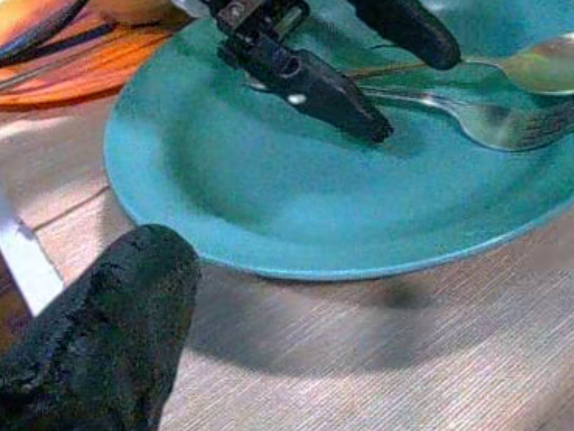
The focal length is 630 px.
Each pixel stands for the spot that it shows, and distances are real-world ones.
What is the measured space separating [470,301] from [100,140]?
21.2cm

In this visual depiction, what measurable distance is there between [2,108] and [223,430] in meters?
0.253

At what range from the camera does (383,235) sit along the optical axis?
0.772 ft

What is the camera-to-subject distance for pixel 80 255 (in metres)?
0.276

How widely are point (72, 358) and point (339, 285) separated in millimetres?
170

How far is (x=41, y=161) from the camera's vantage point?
0.336 m

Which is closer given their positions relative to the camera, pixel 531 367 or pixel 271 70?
pixel 531 367

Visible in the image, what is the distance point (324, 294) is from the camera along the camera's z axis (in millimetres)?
234

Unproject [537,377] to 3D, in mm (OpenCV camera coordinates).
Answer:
(80, 52, 195)

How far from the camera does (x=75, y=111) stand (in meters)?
0.364

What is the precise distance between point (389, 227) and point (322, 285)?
33 mm

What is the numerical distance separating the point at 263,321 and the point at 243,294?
15 millimetres

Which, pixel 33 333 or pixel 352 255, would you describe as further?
pixel 352 255

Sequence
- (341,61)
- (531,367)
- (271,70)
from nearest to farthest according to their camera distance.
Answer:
(531,367)
(271,70)
(341,61)

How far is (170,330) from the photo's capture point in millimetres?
92

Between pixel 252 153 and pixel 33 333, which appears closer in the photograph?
pixel 33 333

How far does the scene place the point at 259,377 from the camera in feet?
0.705

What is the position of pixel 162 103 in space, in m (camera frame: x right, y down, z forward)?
(-0.059, -0.054, 0.310)

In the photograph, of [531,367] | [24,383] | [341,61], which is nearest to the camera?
[24,383]

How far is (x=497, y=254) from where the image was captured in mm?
229

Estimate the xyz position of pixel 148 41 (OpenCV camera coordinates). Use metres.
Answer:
(-0.085, -0.108, 0.398)

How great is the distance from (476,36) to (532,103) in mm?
62

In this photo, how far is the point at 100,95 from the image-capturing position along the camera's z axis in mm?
366
